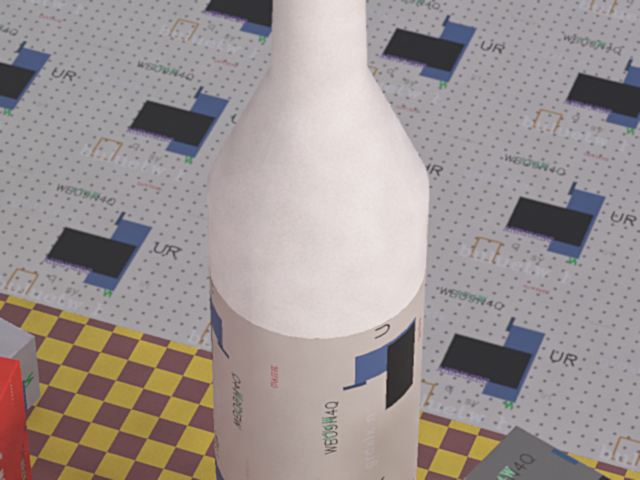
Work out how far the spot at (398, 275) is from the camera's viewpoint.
It's 0.93 m away.

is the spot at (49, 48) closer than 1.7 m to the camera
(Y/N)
N

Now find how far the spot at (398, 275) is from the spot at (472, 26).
That's roughly 1.84 m.

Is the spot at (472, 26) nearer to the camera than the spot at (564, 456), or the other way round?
The spot at (564, 456) is nearer the lens.

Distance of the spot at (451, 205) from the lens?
Roughly 2.56 m from the viewpoint.

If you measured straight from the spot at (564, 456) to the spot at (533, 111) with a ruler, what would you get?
Somewhere around 1.81 m.

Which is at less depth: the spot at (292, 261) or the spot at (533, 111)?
That's the spot at (292, 261).

